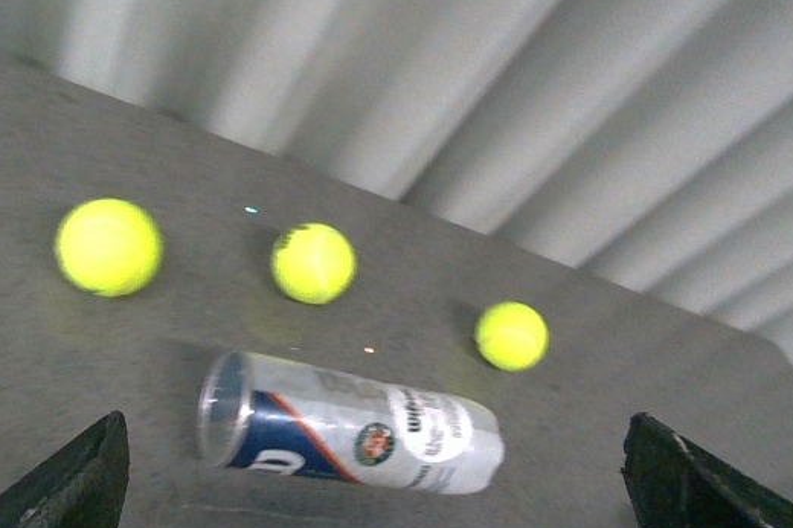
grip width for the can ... 0.068 m
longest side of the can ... 0.218 m
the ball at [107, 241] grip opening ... 0.069 m
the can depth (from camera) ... 0.350 m
